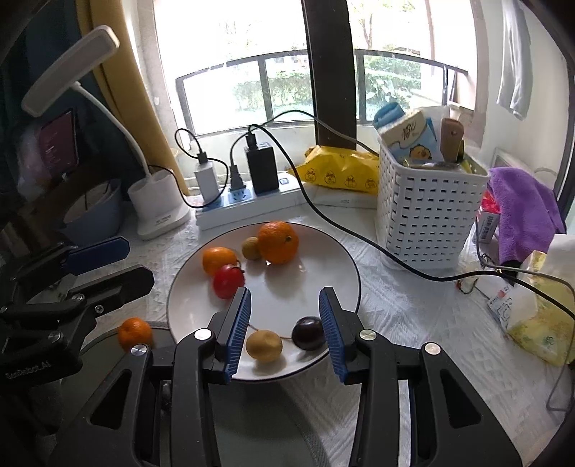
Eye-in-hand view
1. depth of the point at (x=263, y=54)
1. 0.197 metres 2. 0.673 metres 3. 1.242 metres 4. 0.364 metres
3
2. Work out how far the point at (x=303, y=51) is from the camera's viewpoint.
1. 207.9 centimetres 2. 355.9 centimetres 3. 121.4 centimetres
3
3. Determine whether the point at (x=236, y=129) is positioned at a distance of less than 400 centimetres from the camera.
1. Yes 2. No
1
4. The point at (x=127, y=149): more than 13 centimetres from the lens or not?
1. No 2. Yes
2
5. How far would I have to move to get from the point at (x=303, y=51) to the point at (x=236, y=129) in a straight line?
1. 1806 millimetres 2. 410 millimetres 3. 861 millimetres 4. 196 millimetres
3
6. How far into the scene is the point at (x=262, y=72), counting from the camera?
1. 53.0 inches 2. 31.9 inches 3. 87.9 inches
1
